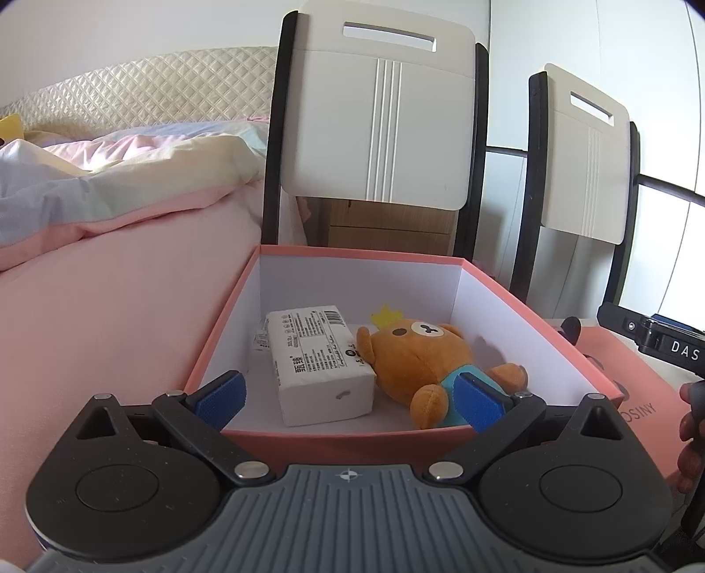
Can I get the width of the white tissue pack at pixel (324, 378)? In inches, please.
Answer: 3.0 inches
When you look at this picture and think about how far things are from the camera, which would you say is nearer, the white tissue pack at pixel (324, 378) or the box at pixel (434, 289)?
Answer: The white tissue pack
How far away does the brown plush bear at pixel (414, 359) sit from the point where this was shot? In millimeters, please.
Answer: 282 millimeters
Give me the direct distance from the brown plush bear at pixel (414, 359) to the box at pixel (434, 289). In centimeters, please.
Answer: 20.6 centimeters
